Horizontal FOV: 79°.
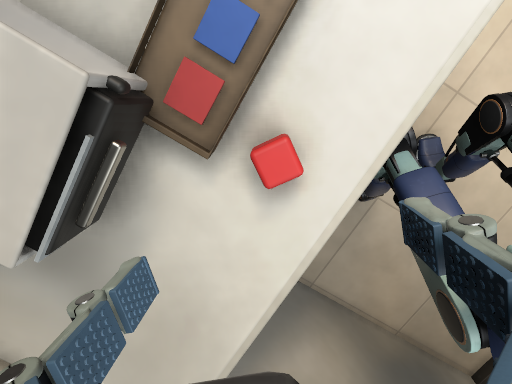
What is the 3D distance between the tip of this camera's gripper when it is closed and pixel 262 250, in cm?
25.9

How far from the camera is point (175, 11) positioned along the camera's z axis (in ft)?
1.073

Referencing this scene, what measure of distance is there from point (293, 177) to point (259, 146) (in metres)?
0.053

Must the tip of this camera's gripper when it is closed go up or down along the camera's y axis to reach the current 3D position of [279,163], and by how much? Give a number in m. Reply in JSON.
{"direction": "up", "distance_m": 0.063}

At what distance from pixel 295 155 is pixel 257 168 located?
45 millimetres

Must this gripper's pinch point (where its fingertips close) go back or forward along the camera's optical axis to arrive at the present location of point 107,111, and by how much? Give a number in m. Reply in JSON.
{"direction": "forward", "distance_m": 0.094}

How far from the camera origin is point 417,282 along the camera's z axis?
1.293 meters

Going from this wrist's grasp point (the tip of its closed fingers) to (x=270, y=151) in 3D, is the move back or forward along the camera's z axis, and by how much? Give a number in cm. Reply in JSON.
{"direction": "forward", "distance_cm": 17.5}

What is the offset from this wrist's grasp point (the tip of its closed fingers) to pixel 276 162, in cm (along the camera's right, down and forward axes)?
(1.5, -6.4, 17.8)

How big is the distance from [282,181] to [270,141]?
1.87 inches

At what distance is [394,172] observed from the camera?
0.664 m

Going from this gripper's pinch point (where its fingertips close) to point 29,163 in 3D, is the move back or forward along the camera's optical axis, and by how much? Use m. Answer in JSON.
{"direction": "forward", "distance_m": 0.088}

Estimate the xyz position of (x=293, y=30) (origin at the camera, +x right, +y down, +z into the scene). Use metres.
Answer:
(0.042, -0.180, 0.345)

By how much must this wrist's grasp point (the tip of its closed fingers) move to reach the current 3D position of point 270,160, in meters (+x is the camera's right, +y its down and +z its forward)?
(0.008, -0.067, 0.178)

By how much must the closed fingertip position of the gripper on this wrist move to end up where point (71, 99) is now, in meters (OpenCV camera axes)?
(-0.151, -0.103, 0.071)

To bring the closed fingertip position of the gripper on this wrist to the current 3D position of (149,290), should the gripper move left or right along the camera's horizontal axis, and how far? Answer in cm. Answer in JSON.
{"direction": "left", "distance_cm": 6.6}

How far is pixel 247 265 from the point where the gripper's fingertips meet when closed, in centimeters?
27.3

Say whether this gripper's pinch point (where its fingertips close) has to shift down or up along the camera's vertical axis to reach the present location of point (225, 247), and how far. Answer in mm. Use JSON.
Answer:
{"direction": "down", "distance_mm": 45}

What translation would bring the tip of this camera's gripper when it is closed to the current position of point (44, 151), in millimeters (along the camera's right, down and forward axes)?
(-181, -64, 84)

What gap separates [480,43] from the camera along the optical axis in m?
1.029
